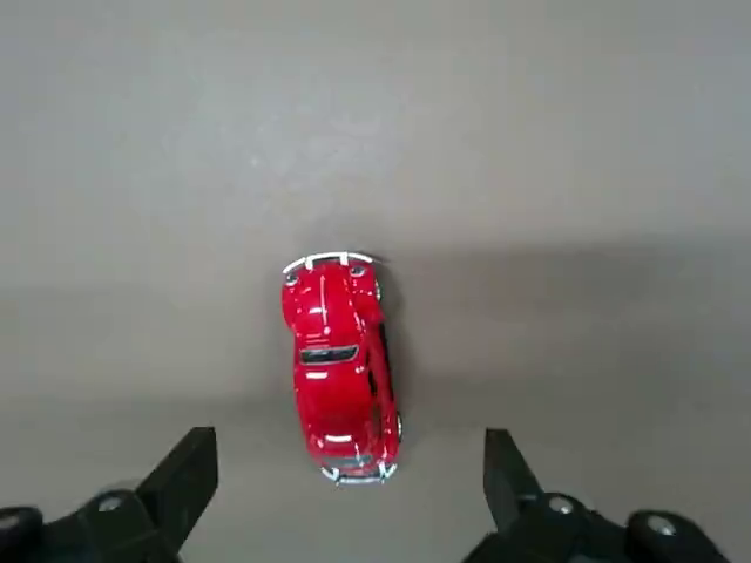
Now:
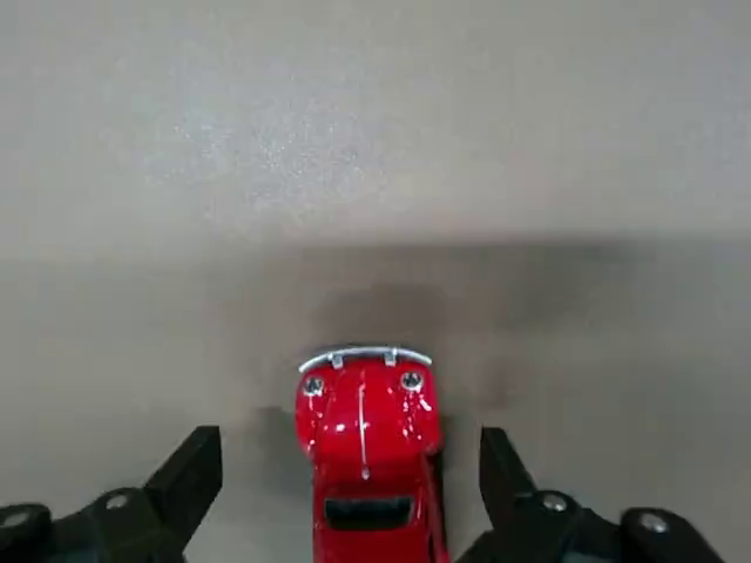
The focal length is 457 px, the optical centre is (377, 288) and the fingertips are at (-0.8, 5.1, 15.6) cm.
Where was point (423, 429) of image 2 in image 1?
[366, 302]
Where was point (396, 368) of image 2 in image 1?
[348, 266]
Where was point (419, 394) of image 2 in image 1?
[363, 280]
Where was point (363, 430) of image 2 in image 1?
[324, 307]
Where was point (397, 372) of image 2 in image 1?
[348, 268]
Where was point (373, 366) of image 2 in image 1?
[333, 266]
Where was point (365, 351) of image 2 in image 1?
[329, 256]
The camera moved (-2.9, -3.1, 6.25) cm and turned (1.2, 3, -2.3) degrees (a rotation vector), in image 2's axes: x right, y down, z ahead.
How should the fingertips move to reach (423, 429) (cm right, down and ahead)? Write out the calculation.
Match in image 1: (366, 302)
Lens distortion: small
With the camera's turn undone = (366, 302) rotated by (-1.2, -3, 2.3) degrees = (341, 311)
Disparity in y = 311 − 429 = -118 px
Pixels from centre = 311 − 288 = 23 px
Depth = (focal length × move down − pixels from centre × move ahead) ÷ disparity = (457 × (-3.1) − 23 × 6.25) ÷ (-118) = (-1416.7 − 143.75) ÷ (-118) = -1560.45 ÷ (-118) = 13.2 cm
Right of the camera = (x − centre x) × depth ÷ focal length = (423 − 377) × 13.2 ÷ 457 = 1.3 cm
Down from the camera = (y − centre y) × depth ÷ focal length = (429 − 288) × 13.2 ÷ 457 = 4.1 cm
Offset = (right, down, depth) − fingertips = (1.3, 4.1, 13.2) − (-0.8, 5.1, 15.6) = (2.1, -1.0, -2.4) cm
If I closed now, would that point be between the fingertips? maybe
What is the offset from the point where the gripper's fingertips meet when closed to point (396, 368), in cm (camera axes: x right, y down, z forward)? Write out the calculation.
Match in image 1: (348, 266)
Lens distortion: small
With the camera's turn undone = (348, 266) rotated by (-1.2, -3, 2.3) degrees = (325, 274)
Disparity in y = 274 − 368 = -94 px
Pixels from centre = 274 − 288 = -14 px
Depth = (focal length × move down − pixels from centre × move ahead) ÷ disparity = (457 × (-3.1) − (-14) × 6.25) ÷ (-94) = (-1416.7 − (-87.5)) ÷ (-94) = -1329.2 ÷ (-94) = 14.1 cm
Right of the camera = (x − centre x) × depth ÷ focal length = (396 − 377) × 14.1 ÷ 457 = 0.6 cm
Down from the camera = (y − centre y) × depth ÷ focal length = (368 − 288) × 14.1 ÷ 457 = 2.5 cm
Offset = (right, down, depth) − fingertips = (0.6, 2.5, 14.1) − (-0.8, 5.1, 15.6) = (1.4, -2.6, -1.5) cm
If I closed now, would that point be between the fingertips? no
